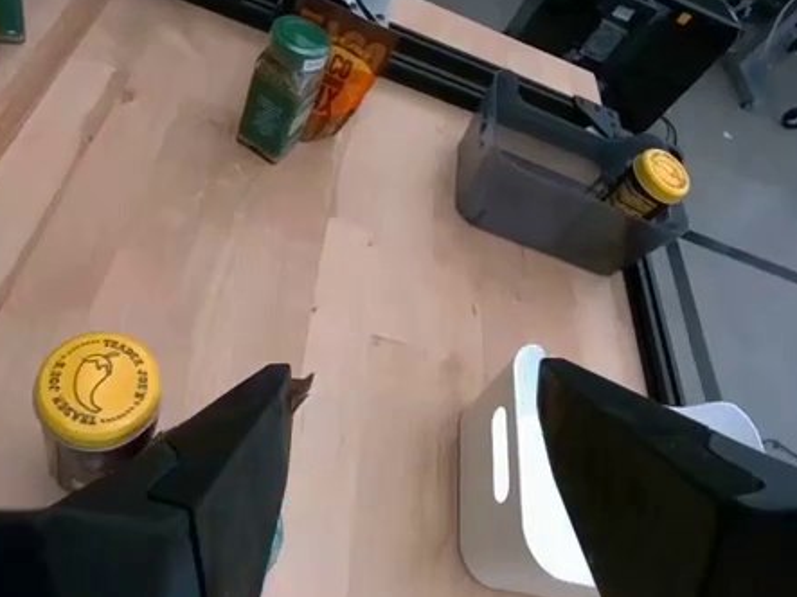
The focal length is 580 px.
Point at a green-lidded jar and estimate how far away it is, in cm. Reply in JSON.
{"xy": [295, 56], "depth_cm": 40.8}
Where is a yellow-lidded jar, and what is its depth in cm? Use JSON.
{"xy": [99, 378], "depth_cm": 23.8}
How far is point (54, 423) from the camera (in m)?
0.23
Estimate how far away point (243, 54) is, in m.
0.55
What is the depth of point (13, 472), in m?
0.30
